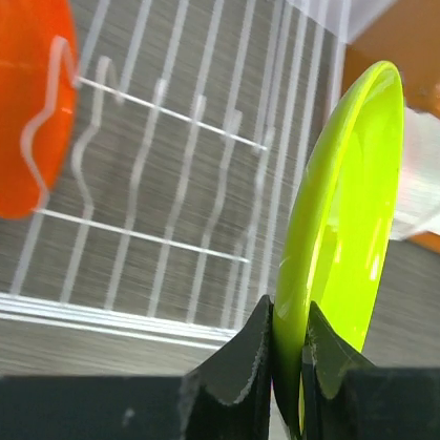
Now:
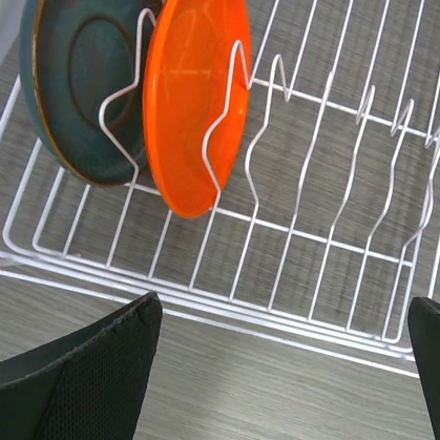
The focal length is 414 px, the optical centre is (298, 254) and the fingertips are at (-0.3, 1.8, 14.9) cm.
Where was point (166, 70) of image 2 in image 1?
out of view
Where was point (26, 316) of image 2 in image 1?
out of view
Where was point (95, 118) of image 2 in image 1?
out of view
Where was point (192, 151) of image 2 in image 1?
[11, 148]
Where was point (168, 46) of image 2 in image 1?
out of view
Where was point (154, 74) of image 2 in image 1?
out of view
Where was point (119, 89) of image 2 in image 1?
out of view
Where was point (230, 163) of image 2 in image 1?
[57, 163]
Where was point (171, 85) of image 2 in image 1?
out of view
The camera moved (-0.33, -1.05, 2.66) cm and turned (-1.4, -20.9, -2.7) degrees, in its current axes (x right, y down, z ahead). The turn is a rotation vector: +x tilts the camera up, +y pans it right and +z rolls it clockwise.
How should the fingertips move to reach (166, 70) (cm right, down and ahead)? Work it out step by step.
Match in image 1: out of view, so can't triangulate
Estimated depth ≈ 19.8 cm
Right of the camera = (x - centre x) * depth / focal length = (166 - 298) * 19.8 / 414 = -6.3 cm
Down from the camera = (y - centre y) * depth / focal length = (70 - 254) * 19.8 / 414 = -8.8 cm
Offset = (right, down, depth) - fingertips = (-6.3, -8.8, 19.8) - (-0.3, 1.8, 14.9) = (-6.0, -10.6, 4.9) cm
Would closing now pinch that exact spot? no
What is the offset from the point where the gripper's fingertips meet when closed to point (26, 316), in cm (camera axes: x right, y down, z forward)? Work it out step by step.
Match in image 1: out of view, so can't triangulate
Estimated depth ≈ 29.4 cm
Right of the camera ≈ -19.6 cm
Down from the camera ≈ 4.5 cm
Offset = (right, down, depth) - fingertips = (-19.6, 4.5, 29.4) - (-0.3, 1.8, 14.9) = (-19.3, 2.7, 14.5) cm
Would closing now pinch that exact spot? no
